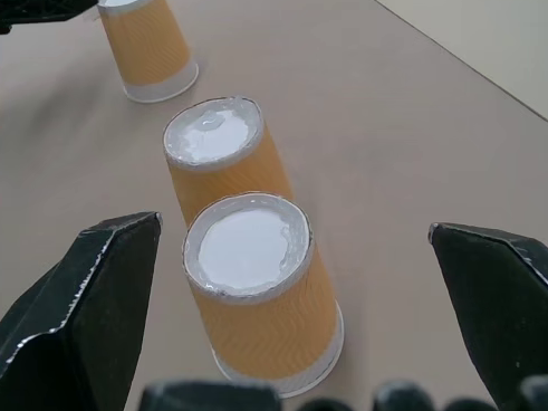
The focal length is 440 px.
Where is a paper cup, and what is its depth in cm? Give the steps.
Pixel: (156, 66)
Edge pixels: (113, 53), (176, 24)
Span in pixels = √((176 − 113)² + (53 − 24)²) = 69 px
Actual span ≈ 5.7 cm
Depth = focal length × actual span / span in pixels = 440 × 5.7 / 69 = 36.3 cm
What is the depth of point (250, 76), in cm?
39.4
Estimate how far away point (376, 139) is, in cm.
31.6
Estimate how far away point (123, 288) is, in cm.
7.6
